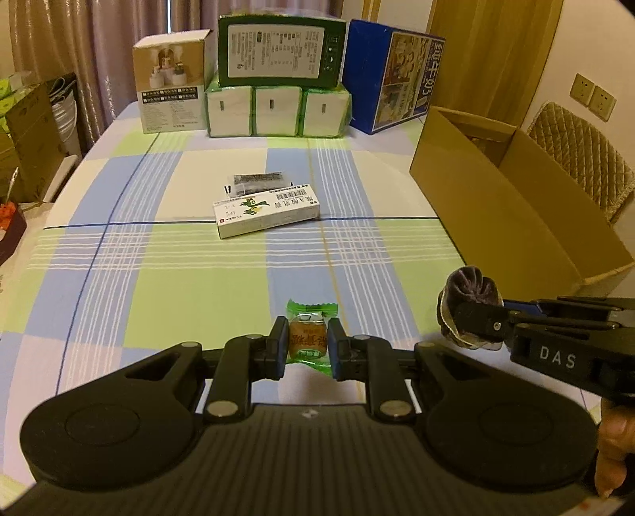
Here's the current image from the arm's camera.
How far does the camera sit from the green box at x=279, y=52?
roughly 39.7 centimetres
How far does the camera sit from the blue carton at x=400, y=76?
roughly 50.2 centimetres
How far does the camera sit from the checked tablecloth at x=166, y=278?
roughly 29.7 centimetres
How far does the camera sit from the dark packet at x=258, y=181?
roughly 38.3 centimetres
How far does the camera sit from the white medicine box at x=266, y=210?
roughly 34.6 centimetres
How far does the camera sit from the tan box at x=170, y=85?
roughly 42.8 centimetres
